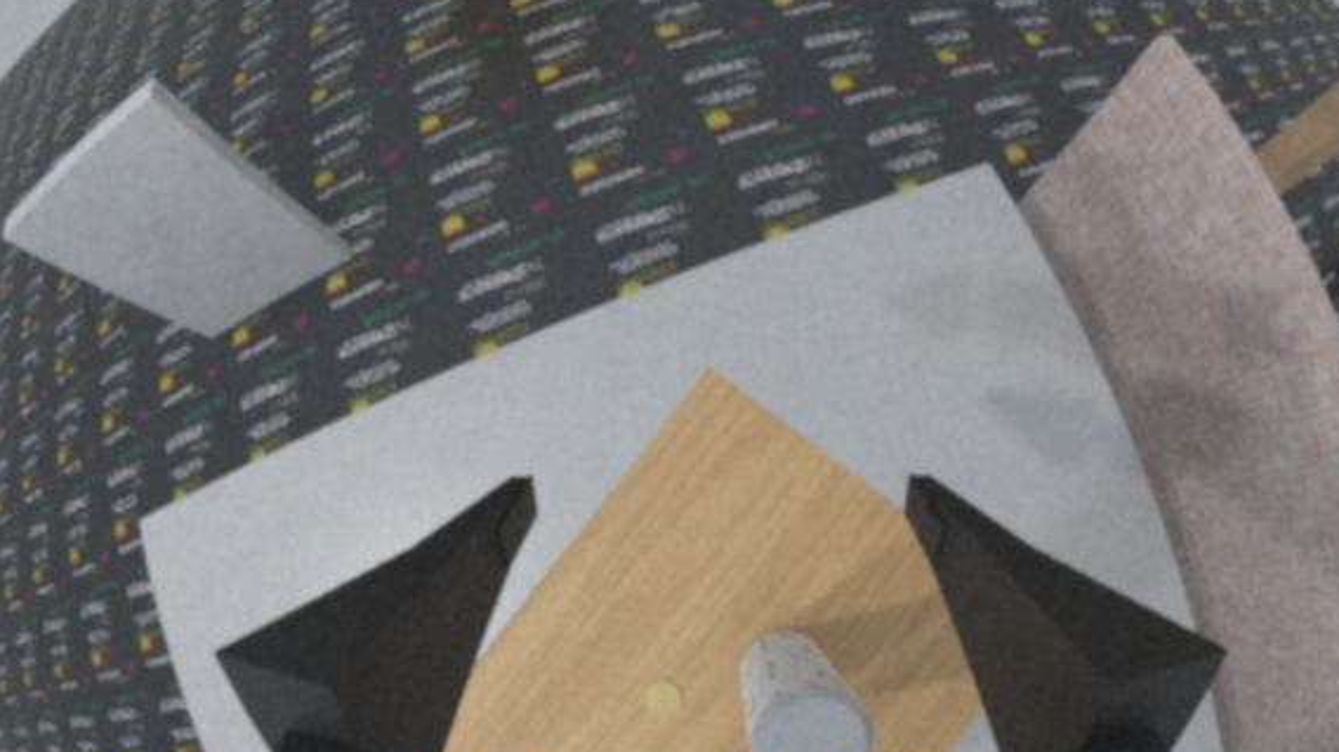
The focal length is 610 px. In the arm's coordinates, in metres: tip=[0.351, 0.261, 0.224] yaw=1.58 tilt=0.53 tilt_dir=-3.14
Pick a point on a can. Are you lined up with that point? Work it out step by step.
Can: pixel (802, 717)
Spot straight below the gripper: (720, 507)
Error right in the picture ≈ 0.033 m
Error up in the picture ≈ -0.091 m
Picture right, in the arm's axes = (cos(yaw), sin(yaw)) = (cos(1.58), sin(1.58)) = (-0.009, 1.000)
Picture up, in the arm's axes = (-sin(yaw), cos(yaw)) = (-1.000, -0.009)
Move = error right · picture right + error up · picture up = 0.033 · (-0.009, 1.000) + (-0.091) · (-1.000, -0.009) = (0.091, 0.034) m
Target = tip + move = (0.351, 0.261) + (0.091, 0.034) = (0.442, 0.295) m
Length of the move = √(0.091² + 0.034²) = 0.097 m
Lined up (within 0.02 m)? 0.097 ≥ 0.02, so no
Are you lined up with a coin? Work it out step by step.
Coin: pixel (663, 698)
Spot straight below the gripper: (720, 507)
Error right in the picture ≈ -0.036 m
Error up in the picture ≈ -0.124 m
Picture right, in the arm's axes = (cos(yaw), sin(yaw)) = (cos(1.58), sin(1.58)) = (-0.009, 1.000)
Picture up, in the arm's axes = (-sin(yaw), cos(yaw)) = (-1.000, -0.009)
Move = error right · picture right + error up · picture up = -0.036 · (-0.009, 1.000) + (-0.124) · (-1.000, -0.009) = (0.124, -0.035) m
Target = tip + move = (0.351, 0.261) + (0.124, -0.035) = (0.475, 0.226) m
Length of the move = √(0.124² + (-0.035)²) = 0.129 m
Lined up (within 0.02 m)? 0.129 ≥ 0.02, so no
